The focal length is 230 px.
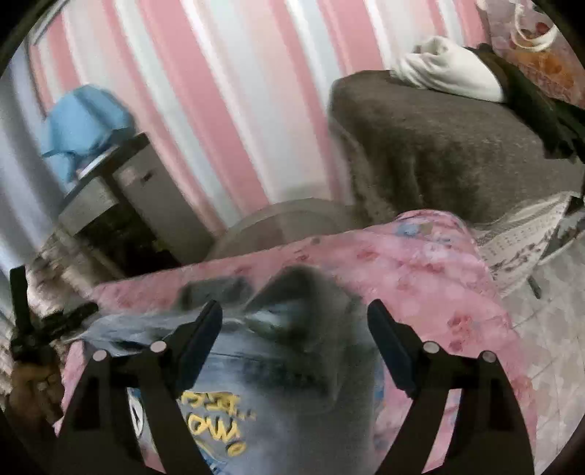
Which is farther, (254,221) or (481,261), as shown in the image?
(254,221)

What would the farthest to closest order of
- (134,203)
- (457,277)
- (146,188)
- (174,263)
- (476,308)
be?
(174,263), (146,188), (134,203), (457,277), (476,308)

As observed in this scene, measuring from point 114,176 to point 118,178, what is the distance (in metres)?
0.015

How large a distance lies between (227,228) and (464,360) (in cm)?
99.1

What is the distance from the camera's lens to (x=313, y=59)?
1.671 ft

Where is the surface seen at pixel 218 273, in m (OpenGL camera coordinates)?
(-0.140, -0.062, -0.402)

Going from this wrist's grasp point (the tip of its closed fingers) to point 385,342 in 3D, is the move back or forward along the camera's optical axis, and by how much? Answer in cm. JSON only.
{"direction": "back", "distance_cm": 4.6}

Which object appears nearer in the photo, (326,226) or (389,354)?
(389,354)

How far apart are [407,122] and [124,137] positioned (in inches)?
33.07

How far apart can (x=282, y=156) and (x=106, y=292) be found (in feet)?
2.392

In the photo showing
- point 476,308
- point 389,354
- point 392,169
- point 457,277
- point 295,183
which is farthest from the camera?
point 295,183

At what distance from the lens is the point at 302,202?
2.830 ft

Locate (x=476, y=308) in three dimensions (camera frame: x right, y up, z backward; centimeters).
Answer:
(23.0, -8.5, -20.2)

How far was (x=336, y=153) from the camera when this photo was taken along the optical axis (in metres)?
0.735

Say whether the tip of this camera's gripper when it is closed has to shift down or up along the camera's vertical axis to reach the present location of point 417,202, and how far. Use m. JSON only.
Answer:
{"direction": "up", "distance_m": 0.101}

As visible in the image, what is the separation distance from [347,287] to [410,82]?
0.484 metres

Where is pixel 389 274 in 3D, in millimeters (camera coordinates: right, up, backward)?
(133, -46, -286)

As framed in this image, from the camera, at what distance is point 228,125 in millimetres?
653

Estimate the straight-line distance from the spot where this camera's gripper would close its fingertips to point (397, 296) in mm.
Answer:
190

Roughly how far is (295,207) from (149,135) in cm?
63.7

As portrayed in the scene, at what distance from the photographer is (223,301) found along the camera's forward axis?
0.318 m

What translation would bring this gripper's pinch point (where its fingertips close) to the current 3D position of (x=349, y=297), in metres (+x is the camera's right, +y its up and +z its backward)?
(0.072, -0.038, -0.149)

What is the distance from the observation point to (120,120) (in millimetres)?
503

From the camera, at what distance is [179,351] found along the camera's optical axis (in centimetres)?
6.5

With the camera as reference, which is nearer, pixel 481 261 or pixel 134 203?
pixel 481 261

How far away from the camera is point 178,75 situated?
1.664 ft

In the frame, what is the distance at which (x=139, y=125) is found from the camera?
60.7 centimetres
